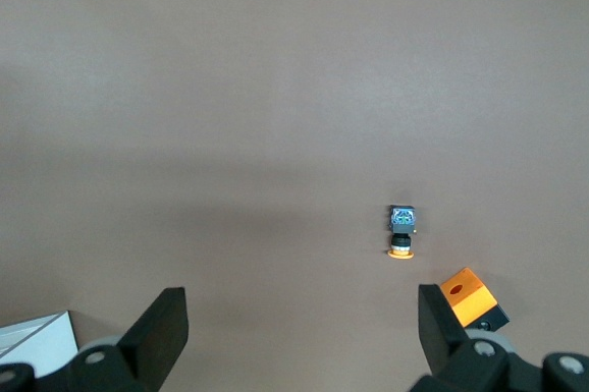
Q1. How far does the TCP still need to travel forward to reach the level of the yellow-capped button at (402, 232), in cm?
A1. 41.5

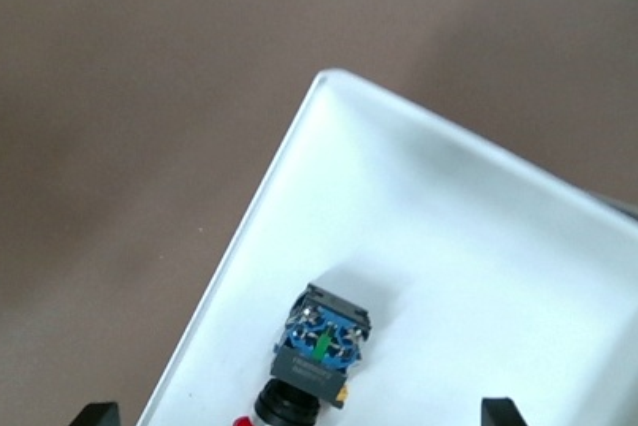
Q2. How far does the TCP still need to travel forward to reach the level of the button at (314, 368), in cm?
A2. 10.9

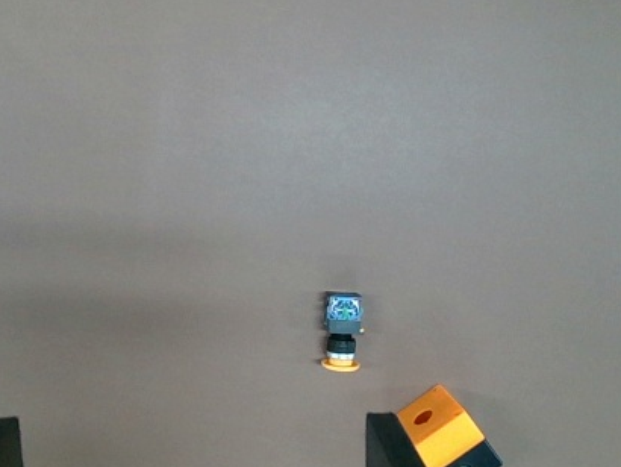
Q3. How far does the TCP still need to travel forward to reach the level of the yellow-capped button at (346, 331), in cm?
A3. 41.3

